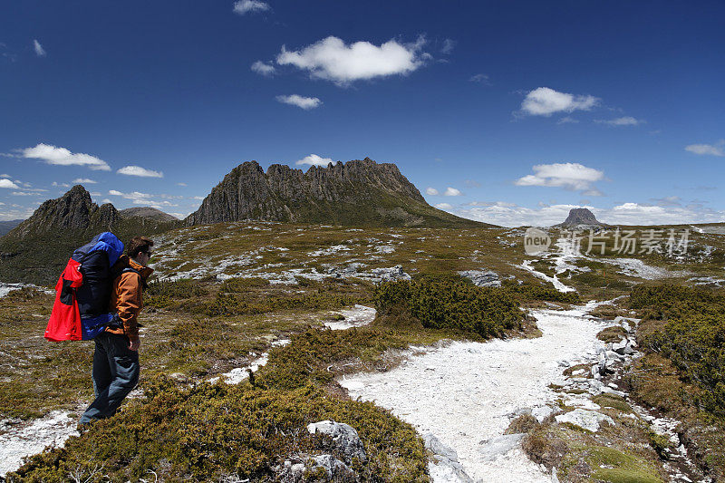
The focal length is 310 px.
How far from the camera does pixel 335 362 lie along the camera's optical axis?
13.9m

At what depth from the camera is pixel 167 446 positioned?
570 cm

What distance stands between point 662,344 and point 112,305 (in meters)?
21.0

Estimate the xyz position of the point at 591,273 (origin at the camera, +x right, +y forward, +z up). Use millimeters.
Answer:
(42958, 58250, -5955)

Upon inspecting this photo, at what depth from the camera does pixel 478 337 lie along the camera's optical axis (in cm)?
1969

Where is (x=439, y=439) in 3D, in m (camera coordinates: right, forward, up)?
(2.15, 8.70, -5.57)

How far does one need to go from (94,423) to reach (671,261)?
9721 cm

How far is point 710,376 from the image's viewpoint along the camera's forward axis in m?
10.1

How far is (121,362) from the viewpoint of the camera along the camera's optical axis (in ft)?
20.3

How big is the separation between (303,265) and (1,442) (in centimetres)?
4637

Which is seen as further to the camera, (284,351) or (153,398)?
(284,351)

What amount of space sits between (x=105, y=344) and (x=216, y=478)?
11.0ft

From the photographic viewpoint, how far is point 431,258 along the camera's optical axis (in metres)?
62.0

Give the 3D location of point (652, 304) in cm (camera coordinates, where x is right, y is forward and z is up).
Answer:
(2753, 2950, -595)

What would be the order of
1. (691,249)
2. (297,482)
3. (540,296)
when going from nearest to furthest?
1. (297,482)
2. (540,296)
3. (691,249)

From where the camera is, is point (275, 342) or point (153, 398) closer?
point (153, 398)

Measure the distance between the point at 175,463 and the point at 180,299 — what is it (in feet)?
83.2

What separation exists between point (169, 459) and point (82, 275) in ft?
12.0

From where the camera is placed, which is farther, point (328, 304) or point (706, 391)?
point (328, 304)

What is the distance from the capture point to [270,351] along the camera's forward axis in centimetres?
1412

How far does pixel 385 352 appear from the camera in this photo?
15273 mm

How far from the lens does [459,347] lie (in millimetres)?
17938

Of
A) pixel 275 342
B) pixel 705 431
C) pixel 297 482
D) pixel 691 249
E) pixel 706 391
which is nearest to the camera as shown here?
pixel 297 482
